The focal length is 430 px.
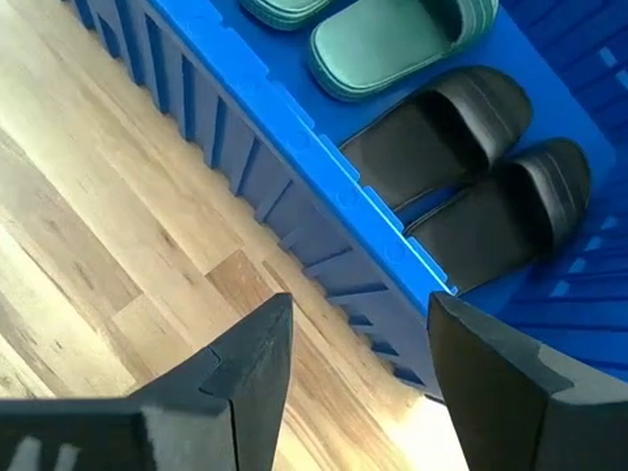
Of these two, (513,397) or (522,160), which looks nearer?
(513,397)

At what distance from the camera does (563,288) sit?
1.210ft

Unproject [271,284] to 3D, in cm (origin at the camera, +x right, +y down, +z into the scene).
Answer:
(-3.7, 4.3, 37.4)

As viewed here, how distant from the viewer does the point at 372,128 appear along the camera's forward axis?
1.308 feet

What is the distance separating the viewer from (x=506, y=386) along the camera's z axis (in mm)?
67

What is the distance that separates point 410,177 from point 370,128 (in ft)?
0.193

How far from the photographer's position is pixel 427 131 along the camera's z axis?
40.6 cm

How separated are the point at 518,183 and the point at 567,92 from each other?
0.193m

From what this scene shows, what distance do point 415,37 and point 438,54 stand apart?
3.0cm

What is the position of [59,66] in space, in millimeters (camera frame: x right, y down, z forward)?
(-215, -143, 361)

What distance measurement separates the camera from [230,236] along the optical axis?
373 millimetres

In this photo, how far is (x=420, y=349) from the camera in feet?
0.891

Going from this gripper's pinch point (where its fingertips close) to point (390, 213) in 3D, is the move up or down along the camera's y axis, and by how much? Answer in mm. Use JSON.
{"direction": "up", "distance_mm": 29}

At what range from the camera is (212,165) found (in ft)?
1.228

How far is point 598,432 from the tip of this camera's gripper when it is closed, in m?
0.064

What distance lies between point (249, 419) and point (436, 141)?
1.255ft

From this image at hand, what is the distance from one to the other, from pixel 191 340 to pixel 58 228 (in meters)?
0.135

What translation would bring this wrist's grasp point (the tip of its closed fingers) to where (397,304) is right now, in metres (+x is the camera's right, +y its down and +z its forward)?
(0.036, 0.021, 0.139)

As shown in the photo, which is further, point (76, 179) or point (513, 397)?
point (76, 179)

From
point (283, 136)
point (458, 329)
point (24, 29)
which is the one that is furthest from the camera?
point (24, 29)

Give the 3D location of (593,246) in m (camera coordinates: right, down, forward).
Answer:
(0.263, 0.010, 0.389)

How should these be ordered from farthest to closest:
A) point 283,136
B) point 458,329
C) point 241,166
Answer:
1. point 241,166
2. point 283,136
3. point 458,329

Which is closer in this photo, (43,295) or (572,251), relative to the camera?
(43,295)

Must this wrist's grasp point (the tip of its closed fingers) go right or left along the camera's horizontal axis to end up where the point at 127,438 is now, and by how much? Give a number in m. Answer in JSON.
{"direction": "left", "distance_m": 0.029}

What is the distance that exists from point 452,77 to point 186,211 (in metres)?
0.276

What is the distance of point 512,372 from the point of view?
0.065 meters

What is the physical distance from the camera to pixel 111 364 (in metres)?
0.318
